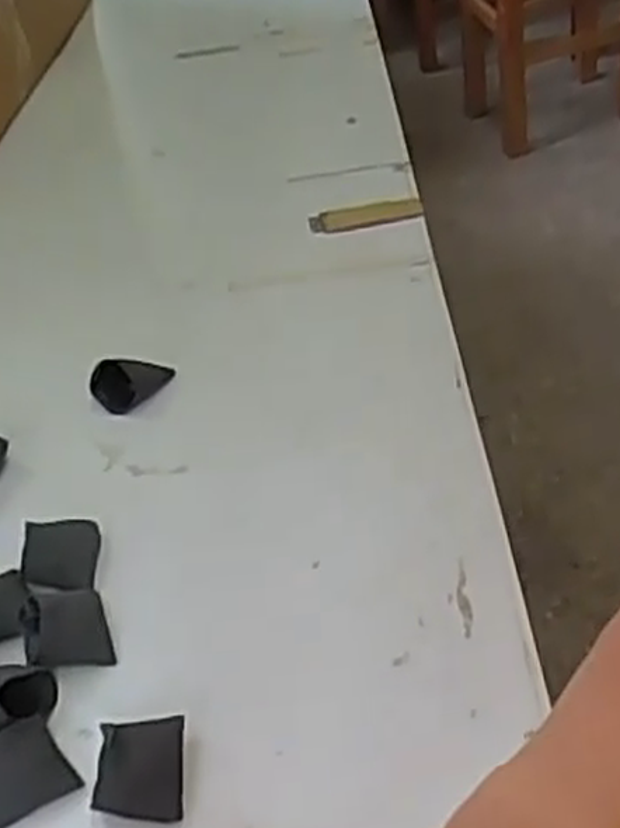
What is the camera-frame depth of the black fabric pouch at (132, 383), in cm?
60.1
